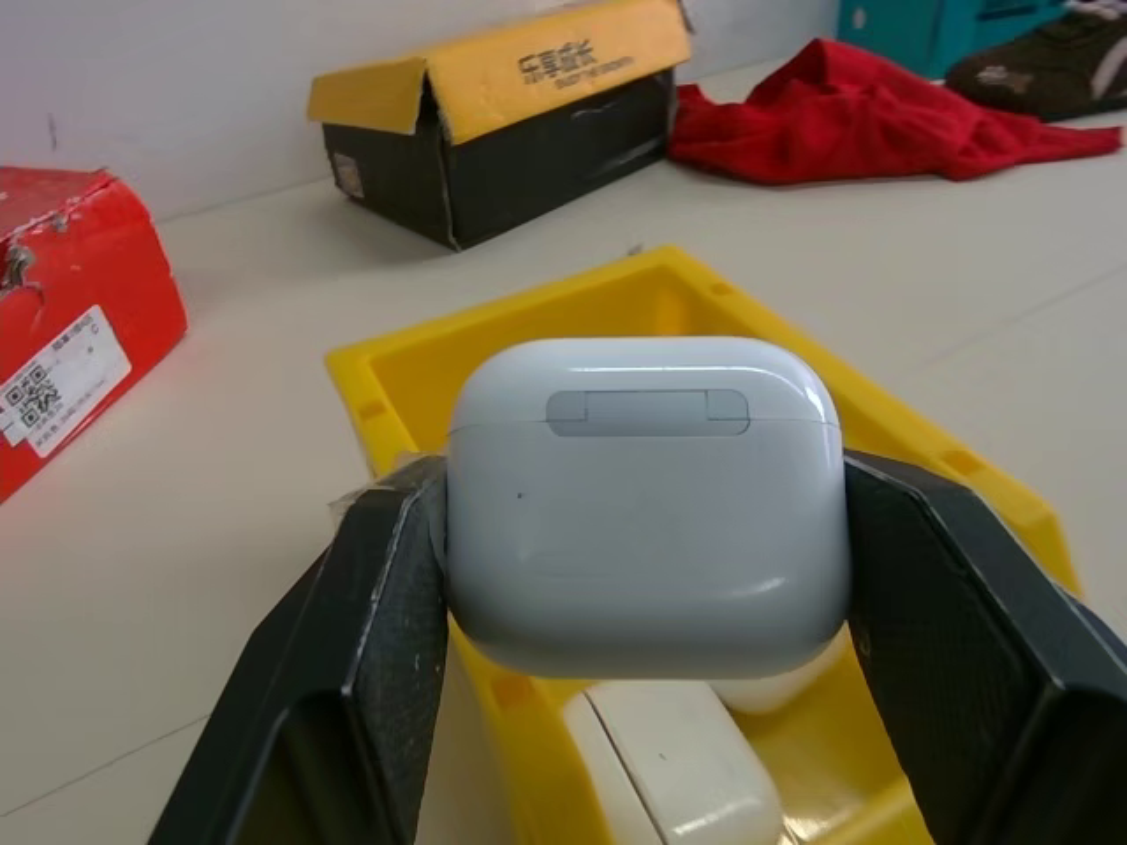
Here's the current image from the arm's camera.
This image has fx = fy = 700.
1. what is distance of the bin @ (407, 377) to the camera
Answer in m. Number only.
0.231
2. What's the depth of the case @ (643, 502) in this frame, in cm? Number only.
8.4
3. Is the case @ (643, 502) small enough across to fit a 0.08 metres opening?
Yes.
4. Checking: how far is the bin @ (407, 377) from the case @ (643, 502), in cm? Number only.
16.1
